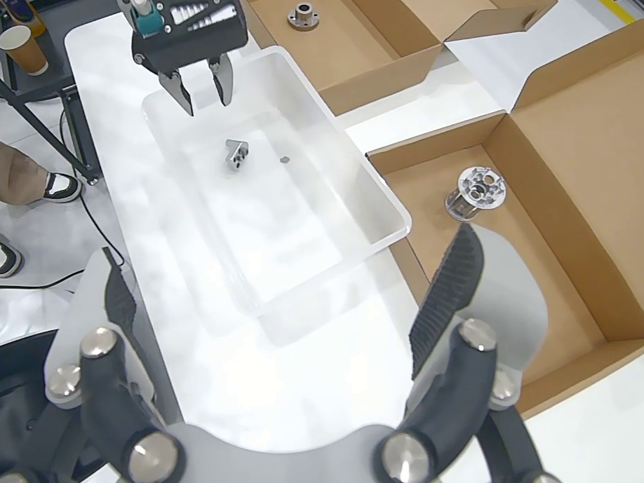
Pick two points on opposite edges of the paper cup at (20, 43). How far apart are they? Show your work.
True span ≈ 12.2 cm
Edges: (6, 29), (46, 69)
Span in pixels = √((46 − 6)² + (69 − 29)²) = 57 px
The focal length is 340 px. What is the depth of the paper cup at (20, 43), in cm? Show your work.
Depth = focal length × true span ÷ span in pixels = 340 × 12.2 ÷ 57 = 72.8 cm
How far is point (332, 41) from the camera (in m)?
0.568
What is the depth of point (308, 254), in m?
0.427
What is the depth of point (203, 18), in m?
0.204
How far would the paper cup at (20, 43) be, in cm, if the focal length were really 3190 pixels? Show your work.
Depth = focal length × true span ÷ span in pixels = 3190 × 12.2 ÷ 57 = 682.8 cm
